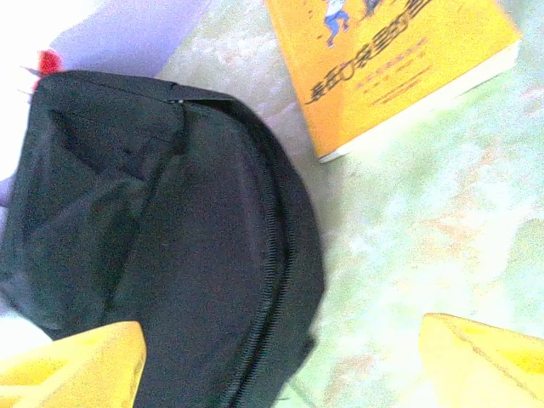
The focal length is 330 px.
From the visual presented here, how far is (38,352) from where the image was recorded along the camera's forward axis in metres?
0.073

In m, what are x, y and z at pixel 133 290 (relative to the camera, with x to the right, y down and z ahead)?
(-0.132, 0.081, 0.310)

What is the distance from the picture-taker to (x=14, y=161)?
487 millimetres

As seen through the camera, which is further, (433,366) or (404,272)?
(404,272)

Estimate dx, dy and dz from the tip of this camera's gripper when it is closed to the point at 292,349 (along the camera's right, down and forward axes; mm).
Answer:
(10, 57, 119)

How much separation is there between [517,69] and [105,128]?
34.0 cm

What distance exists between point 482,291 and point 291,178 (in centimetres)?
13.4

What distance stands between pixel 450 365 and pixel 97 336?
86mm

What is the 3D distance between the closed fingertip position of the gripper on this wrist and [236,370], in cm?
11.5

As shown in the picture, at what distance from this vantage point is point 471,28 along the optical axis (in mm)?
206

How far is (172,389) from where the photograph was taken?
0.238 m

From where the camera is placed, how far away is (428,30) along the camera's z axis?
8.81 inches

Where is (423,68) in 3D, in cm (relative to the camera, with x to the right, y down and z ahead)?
(10.1, -9.2, 22.2)

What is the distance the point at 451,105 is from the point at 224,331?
8.47 inches

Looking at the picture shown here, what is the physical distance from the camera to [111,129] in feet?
1.052

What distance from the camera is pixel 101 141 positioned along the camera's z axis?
0.325m

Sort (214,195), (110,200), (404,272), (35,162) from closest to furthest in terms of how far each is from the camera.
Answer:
(404,272), (214,195), (110,200), (35,162)

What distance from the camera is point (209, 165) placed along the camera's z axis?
274 millimetres

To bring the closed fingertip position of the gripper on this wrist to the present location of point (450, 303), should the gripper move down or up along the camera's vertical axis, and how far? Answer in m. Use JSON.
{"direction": "down", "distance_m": 0.025}

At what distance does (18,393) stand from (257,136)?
197 mm

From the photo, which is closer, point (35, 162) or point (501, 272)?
point (501, 272)

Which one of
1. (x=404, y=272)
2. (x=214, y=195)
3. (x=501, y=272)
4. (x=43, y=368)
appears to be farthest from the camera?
(x=214, y=195)

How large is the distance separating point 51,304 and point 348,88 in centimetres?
33.6

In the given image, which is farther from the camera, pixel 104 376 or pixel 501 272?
pixel 501 272

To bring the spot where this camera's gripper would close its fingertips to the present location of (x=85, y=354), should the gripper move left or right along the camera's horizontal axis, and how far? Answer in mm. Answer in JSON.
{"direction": "left", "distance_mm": 43}

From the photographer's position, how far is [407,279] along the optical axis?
0.219 metres

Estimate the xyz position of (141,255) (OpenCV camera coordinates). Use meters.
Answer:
(-0.126, 0.048, 0.313)
